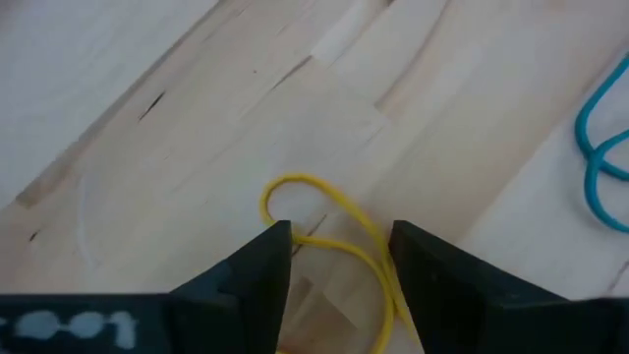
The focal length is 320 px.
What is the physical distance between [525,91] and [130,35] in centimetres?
14.7

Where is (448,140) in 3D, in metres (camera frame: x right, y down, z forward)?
(0.045, -0.014, 0.109)

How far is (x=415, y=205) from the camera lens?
0.347 ft

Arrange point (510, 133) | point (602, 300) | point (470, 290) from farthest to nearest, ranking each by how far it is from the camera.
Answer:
point (510, 133), point (470, 290), point (602, 300)

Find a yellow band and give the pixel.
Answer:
(329,228)

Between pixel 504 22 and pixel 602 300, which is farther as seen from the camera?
pixel 504 22

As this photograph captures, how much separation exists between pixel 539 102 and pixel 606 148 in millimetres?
25

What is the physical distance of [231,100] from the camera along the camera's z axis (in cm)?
11.5

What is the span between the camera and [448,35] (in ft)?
0.376

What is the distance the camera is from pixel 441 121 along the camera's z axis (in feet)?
0.360

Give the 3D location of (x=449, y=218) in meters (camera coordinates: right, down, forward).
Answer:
(0.044, 0.013, 0.104)

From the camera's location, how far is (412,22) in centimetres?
11.6

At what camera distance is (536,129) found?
0.352 feet

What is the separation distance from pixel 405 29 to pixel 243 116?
6.7cm

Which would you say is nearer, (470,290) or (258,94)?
(470,290)

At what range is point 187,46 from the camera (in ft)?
0.393

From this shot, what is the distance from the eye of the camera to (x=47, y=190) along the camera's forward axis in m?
0.114
